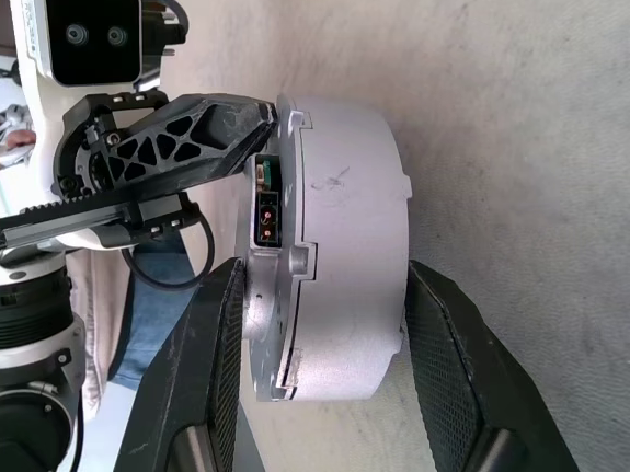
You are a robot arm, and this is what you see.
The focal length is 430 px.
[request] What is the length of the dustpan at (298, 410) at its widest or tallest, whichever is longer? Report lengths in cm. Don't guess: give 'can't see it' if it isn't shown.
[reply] can't see it
